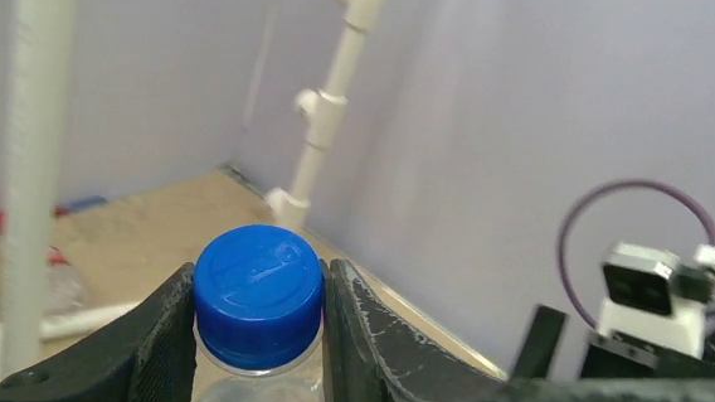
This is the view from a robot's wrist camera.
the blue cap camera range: 4.7 inches
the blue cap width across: 1.1 inches
